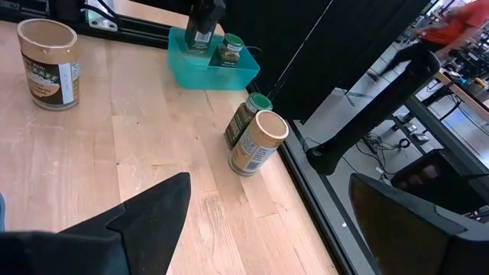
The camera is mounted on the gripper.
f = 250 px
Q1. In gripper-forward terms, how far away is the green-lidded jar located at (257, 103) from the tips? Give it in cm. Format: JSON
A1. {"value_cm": 30.6}

